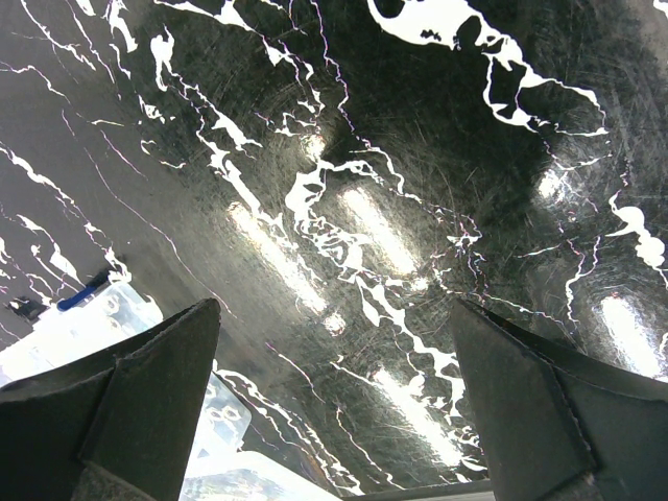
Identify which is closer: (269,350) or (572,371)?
(572,371)

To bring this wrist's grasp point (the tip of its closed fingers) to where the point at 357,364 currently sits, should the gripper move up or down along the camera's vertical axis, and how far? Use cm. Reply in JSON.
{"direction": "down", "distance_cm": 4.1}

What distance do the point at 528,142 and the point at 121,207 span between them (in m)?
0.19

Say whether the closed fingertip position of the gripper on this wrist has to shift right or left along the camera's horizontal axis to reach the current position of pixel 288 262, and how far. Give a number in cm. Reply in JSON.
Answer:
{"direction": "left", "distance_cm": 2.2}

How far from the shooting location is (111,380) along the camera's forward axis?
0.258ft

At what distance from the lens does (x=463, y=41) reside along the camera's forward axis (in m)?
0.13

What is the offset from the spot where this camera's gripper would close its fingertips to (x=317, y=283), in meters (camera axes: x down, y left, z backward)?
(-0.005, 0.008, -0.052)

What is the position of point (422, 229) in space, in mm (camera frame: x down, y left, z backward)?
(-11, -35, -170)

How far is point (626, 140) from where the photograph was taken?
0.435 ft

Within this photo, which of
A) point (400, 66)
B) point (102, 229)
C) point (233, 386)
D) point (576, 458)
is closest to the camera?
point (576, 458)

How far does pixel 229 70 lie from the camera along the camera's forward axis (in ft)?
0.51

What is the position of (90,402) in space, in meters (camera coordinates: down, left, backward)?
(0.026, 0.044, -0.072)

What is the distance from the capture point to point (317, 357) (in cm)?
23.1

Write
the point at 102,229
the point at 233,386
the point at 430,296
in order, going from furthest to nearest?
the point at 233,386 → the point at 102,229 → the point at 430,296

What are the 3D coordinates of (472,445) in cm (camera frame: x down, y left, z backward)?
(11.1, -7.8, -23.6)

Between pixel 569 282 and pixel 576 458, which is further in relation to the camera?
pixel 569 282

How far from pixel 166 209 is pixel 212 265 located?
0.04 m

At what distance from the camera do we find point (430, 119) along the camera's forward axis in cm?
14.6

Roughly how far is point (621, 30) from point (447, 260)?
9.5cm

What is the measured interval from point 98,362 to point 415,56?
0.420 ft

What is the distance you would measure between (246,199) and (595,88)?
139mm

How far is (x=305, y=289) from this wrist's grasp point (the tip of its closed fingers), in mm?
58

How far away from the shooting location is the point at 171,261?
221mm

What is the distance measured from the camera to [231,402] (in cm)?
27.5

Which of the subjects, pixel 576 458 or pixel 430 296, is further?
pixel 430 296

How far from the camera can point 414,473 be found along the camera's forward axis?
0.27 m

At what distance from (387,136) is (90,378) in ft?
0.40
